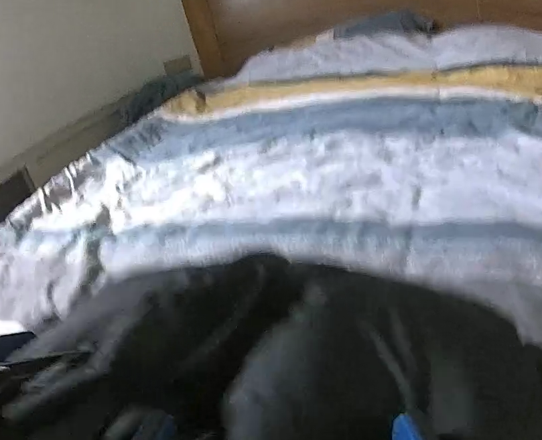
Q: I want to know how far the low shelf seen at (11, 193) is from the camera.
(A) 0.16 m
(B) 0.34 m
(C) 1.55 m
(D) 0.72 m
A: C
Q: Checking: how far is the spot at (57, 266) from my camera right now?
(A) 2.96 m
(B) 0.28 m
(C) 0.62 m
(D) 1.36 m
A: C
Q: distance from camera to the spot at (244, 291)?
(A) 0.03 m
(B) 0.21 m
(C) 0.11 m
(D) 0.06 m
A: B
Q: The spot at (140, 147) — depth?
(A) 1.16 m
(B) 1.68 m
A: A
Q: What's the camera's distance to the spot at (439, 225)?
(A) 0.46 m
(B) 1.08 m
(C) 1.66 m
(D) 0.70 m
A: A
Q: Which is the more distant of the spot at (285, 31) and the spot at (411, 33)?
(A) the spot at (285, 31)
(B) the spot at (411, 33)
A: A
